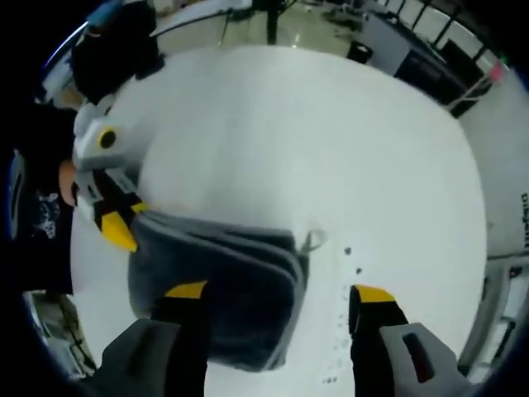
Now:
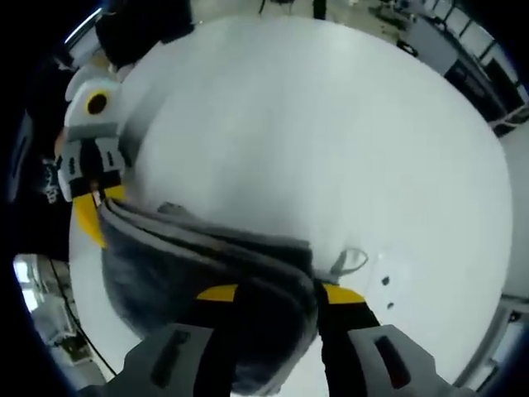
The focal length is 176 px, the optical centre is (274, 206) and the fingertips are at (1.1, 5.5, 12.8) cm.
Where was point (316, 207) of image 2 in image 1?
[283, 200]
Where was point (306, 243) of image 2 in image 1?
[289, 231]
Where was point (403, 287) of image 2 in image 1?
[370, 257]
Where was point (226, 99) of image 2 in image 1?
[204, 126]
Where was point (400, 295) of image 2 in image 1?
[368, 263]
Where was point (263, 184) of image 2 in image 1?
[242, 187]
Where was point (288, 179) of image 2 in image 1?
[260, 182]
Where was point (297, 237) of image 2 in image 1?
[279, 227]
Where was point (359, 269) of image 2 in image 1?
[325, 245]
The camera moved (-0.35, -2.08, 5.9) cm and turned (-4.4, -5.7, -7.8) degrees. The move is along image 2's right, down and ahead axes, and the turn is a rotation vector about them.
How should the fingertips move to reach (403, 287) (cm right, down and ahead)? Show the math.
Match in image 1: (370, 257)
Lens distortion: too large to triangulate
Depth by eye: about 14.5 cm
Right of the camera: about 14.8 cm
Down from the camera: about 9.2 cm
From the fingertips = (right, down, depth) - fingertips = (14.8, 9.2, 14.5) - (1.1, 5.5, 12.8) = (13.7, 3.7, 1.7) cm
Between the fingers? no
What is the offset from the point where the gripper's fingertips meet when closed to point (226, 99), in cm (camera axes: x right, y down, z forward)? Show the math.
Match in image 1: (204, 126)
Lens distortion: too large to triangulate
Depth by eye: about 18.2 cm
Right of the camera: about -6.0 cm
Down from the camera: about -13.2 cm
From the fingertips = (right, down, depth) - fingertips = (-6.0, -13.2, 18.2) - (1.1, 5.5, 12.8) = (-7.1, -18.7, 5.4) cm
Between the fingers? no
